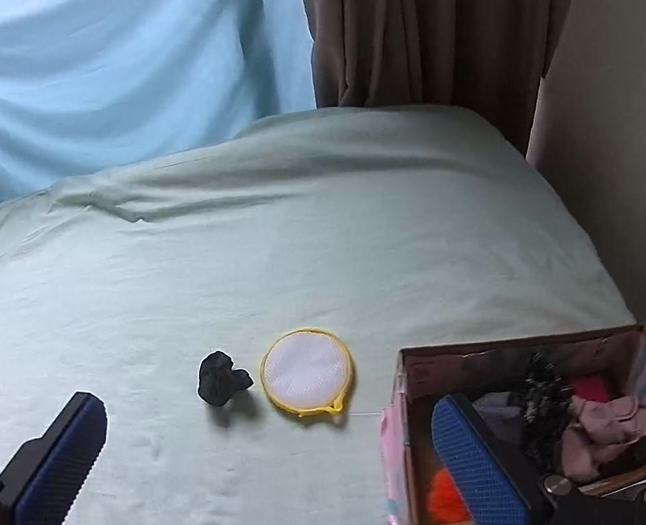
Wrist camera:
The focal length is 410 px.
[request] Between the pale green bed sheet @ 160,284 and the crumpled black sock @ 223,377, how far is it?
[reply] 196 mm
[request] Between the open cardboard box @ 405,448 and the light blue cloth @ 94,54, how far is it?
[reply] 948 mm
[request] Between the orange pompom @ 446,499 and the spot at pixel 574,306, how far is it?
[reply] 316 mm
[request] Between the spot at pixel 300,52 and the spot at pixel 374,81, how far is it?
[reply] 248 mm
